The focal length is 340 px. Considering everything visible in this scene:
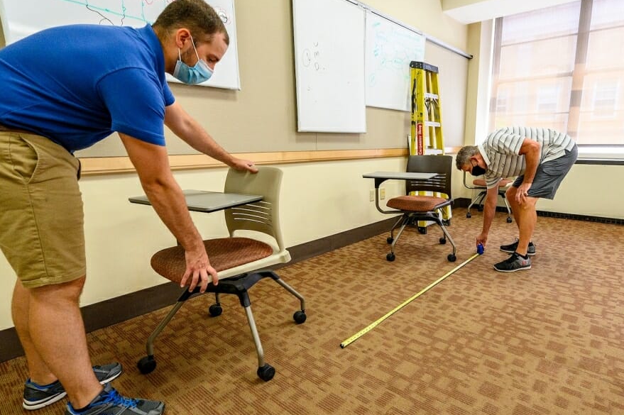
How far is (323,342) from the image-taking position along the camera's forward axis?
1.62 meters

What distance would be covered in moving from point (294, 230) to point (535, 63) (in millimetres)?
4053

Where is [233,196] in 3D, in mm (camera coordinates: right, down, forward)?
(-320, -44, 1405)

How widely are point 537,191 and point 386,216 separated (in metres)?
1.47

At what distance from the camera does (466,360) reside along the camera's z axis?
144 cm

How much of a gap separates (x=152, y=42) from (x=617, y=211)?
472cm

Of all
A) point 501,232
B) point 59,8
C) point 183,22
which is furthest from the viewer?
point 501,232

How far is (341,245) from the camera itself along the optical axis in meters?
3.07

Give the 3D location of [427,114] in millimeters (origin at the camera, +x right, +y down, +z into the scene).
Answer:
(1286, -1034, 3657)

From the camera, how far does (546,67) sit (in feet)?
13.7

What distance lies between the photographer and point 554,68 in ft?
13.5

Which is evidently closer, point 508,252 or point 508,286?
point 508,286

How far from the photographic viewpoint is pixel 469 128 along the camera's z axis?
473 centimetres

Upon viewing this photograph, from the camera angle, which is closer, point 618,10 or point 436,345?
point 436,345

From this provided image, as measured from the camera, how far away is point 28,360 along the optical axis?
1261 mm

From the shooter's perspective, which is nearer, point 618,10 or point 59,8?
point 59,8

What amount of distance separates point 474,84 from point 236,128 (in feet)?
12.6

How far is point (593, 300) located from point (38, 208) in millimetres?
2684

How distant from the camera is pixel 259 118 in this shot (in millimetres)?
2345

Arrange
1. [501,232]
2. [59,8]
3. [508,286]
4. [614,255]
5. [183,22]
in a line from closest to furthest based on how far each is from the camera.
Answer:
[183,22] < [59,8] < [508,286] < [614,255] < [501,232]

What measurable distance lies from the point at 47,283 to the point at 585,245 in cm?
383

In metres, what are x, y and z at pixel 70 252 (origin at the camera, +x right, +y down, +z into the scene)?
(-0.72, 0.14, 1.05)

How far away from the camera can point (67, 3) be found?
156 centimetres
